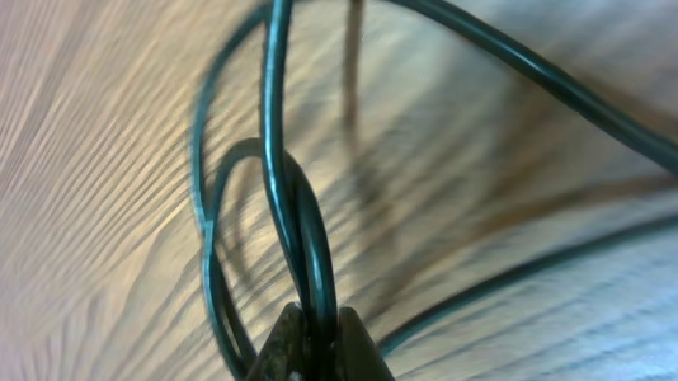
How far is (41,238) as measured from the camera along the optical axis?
22.8 centimetres

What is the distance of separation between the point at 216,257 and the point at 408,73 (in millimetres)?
104

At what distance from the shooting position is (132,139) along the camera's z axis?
0.554 feet

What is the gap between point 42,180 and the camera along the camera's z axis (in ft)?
0.693

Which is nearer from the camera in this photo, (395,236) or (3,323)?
(395,236)

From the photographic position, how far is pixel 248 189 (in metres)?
0.147

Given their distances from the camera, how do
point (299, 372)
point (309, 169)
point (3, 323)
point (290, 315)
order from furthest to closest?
point (3, 323) → point (309, 169) → point (290, 315) → point (299, 372)

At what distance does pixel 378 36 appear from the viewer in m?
0.111

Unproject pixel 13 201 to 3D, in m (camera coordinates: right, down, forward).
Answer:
(-0.188, 0.006, 0.233)

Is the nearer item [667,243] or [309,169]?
[667,243]

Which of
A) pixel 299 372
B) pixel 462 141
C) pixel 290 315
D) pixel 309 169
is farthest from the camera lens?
pixel 309 169

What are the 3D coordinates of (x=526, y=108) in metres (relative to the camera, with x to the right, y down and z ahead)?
(0.045, -0.020, 0.099)

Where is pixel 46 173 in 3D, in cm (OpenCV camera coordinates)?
(-15.1, -0.9, 20.8)

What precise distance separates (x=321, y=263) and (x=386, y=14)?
0.220 feet

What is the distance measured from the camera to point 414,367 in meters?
0.135

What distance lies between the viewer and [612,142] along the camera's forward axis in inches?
3.67

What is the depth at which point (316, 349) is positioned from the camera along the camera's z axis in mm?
82

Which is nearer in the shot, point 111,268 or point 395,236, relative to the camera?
point 395,236

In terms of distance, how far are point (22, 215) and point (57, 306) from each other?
0.057 meters

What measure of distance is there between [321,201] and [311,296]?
46 millimetres

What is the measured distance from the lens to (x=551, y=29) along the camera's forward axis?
9.2 centimetres

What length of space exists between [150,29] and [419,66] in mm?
103

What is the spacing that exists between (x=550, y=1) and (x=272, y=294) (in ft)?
0.415
